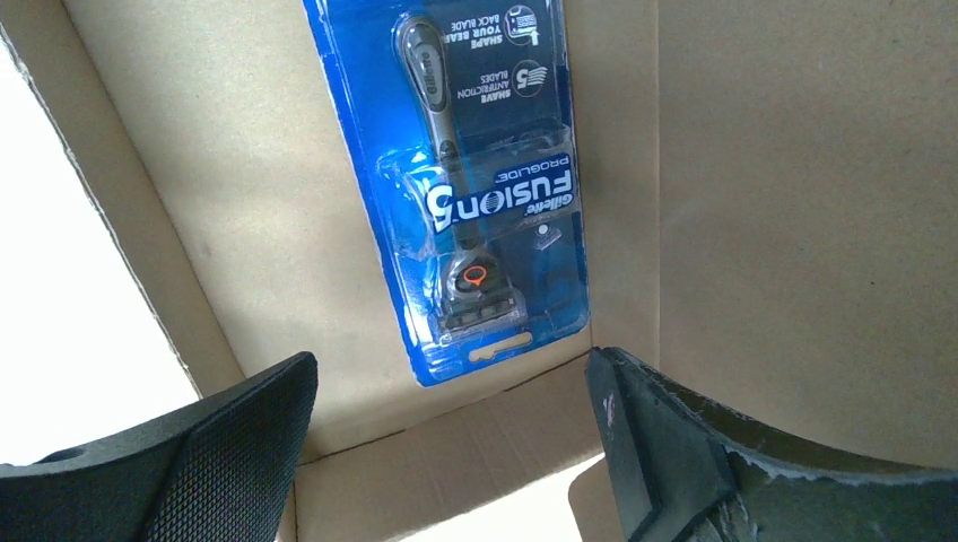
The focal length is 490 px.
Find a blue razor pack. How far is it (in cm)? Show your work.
Location: (447, 70)
Edge pixels: (361, 195), (572, 133)
Size in pixels = √((572 - 361)² + (195 - 133)²) = 220 px
Real size ≈ 9.2 cm
Distance = focal length × real size / size in pixels = 490 × 9.2 / 220 = 20.5 cm
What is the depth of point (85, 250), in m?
0.185
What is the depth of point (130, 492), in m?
0.068
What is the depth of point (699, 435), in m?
0.086
